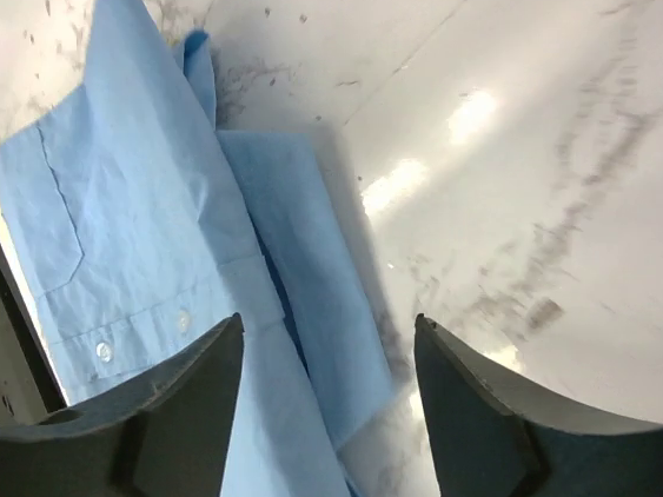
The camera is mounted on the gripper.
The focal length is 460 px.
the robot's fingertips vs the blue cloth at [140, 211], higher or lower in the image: Lower
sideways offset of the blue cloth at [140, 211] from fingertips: 9 centimetres left
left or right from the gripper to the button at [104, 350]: Left
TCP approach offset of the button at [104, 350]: 6 centimetres
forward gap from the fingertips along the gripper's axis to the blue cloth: 9 centimetres
